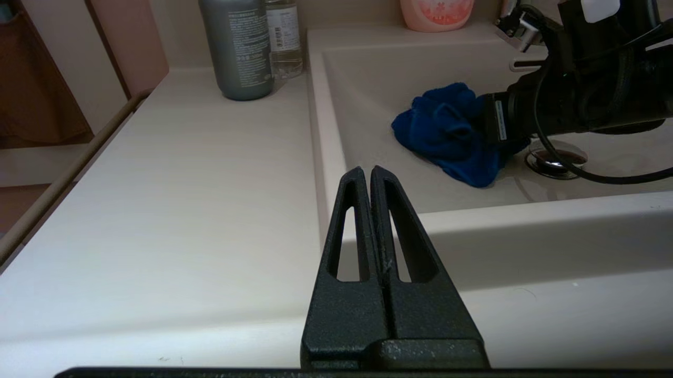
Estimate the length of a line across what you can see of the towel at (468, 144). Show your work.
True span ≈ 12.3 cm
Edges: (416, 97), (498, 171)
Apparent span = √((498 - 416)² + (171 - 97)²) = 110 px
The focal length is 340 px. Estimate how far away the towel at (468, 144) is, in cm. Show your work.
Distance = focal length · true span / apparent span = 340 · 12.3 / 110 = 38.0 cm
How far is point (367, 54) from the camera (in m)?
0.436
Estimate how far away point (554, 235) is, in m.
0.194
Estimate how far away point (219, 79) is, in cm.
41.9
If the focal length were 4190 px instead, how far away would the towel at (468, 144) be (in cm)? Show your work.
Distance = focal length · true span / apparent span = 4190 · 12.3 / 110 = 468.5 cm
